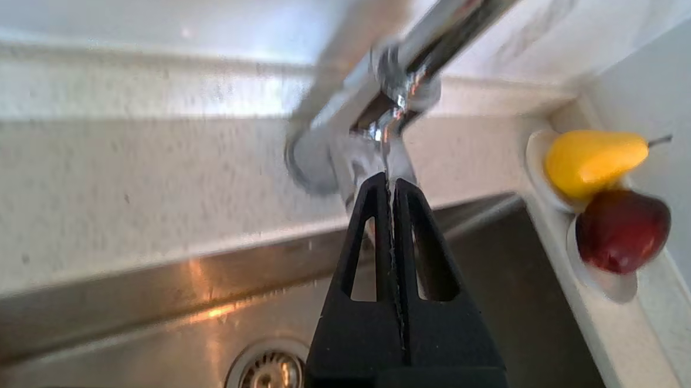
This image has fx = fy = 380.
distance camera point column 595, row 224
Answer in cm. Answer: 37.0 centimetres
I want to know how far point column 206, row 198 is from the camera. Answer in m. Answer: 0.209 metres
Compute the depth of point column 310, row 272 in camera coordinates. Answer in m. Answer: 0.394 metres
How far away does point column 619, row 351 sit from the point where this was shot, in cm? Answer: 36.1 centimetres
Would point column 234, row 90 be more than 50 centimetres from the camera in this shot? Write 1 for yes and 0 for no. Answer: 0
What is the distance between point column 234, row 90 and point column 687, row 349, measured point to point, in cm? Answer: 50.3 centimetres
